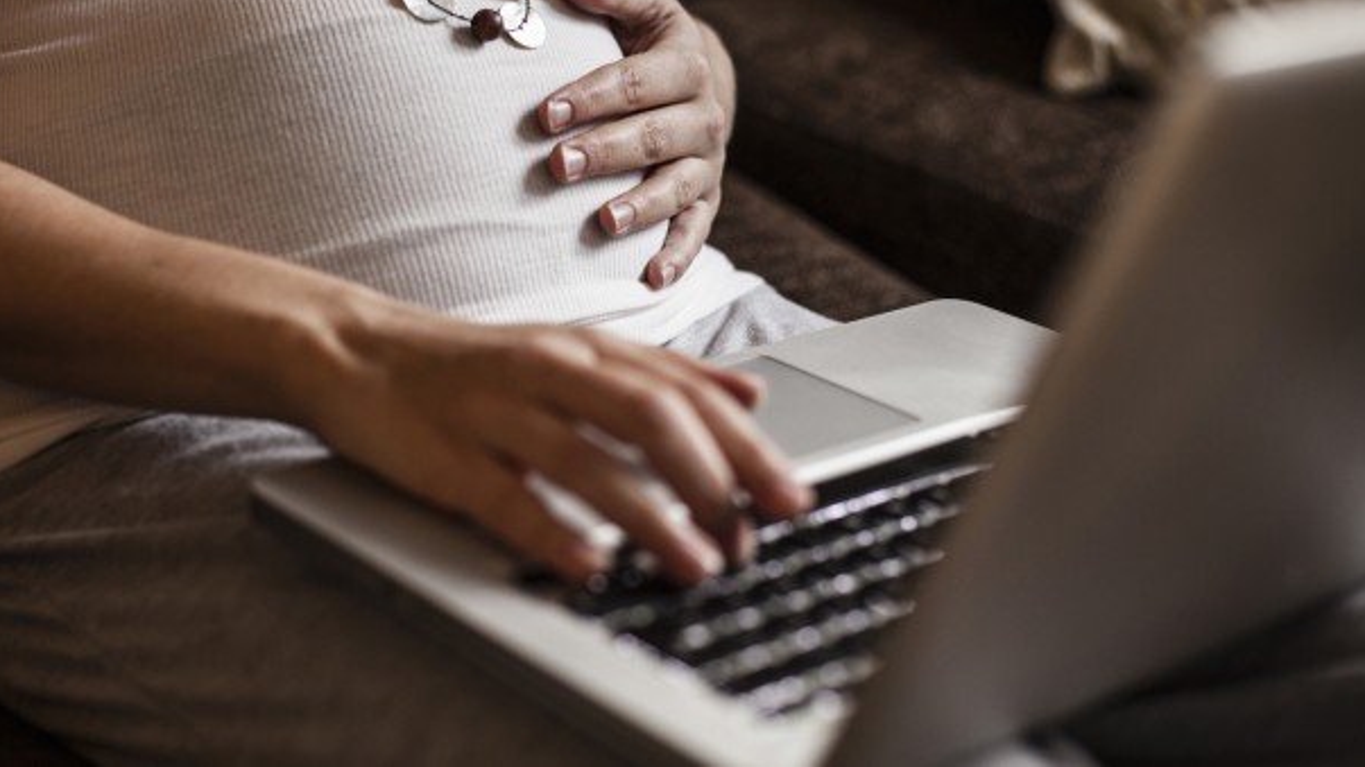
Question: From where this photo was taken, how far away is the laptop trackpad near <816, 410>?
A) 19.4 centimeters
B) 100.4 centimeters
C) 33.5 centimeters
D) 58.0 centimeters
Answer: B

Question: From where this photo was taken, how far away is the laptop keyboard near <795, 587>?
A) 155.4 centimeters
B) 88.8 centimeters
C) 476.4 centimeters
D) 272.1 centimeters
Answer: B

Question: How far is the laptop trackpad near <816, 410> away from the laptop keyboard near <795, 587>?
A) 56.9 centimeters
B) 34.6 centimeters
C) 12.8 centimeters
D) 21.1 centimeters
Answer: C

